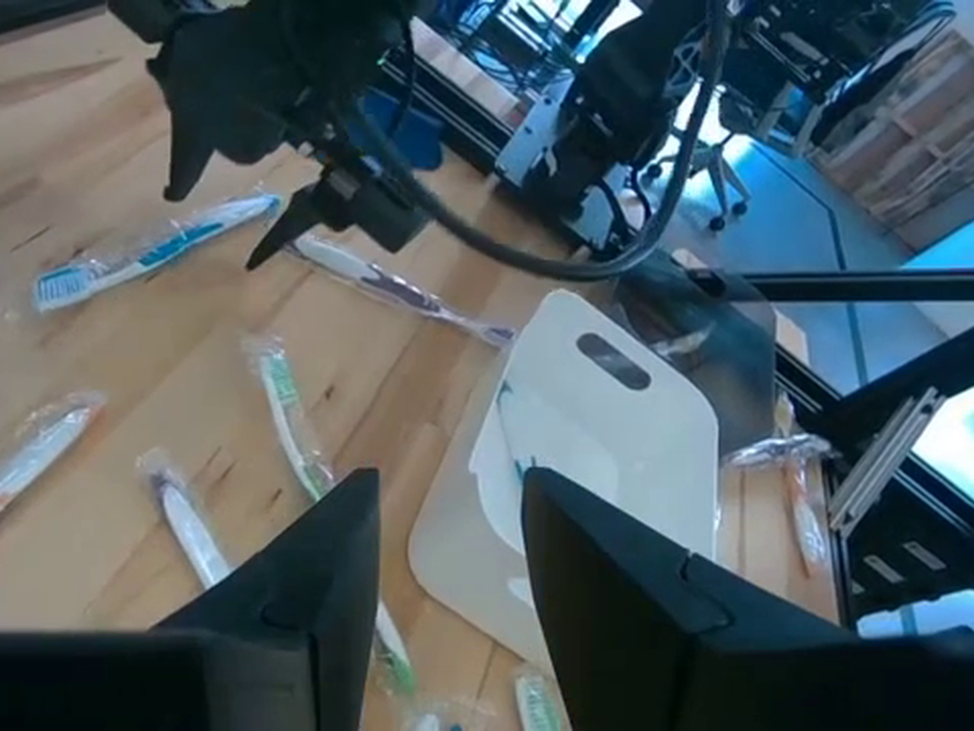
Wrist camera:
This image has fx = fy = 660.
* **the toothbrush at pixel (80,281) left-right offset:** Left 177mm.
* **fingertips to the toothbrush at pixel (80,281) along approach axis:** 236mm.
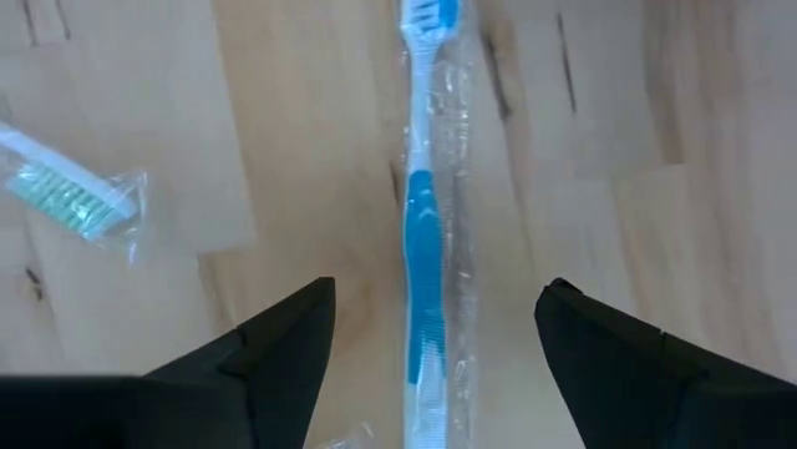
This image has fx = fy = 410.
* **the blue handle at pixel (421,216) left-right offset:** Left 4mm.
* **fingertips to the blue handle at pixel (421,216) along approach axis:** 14mm.
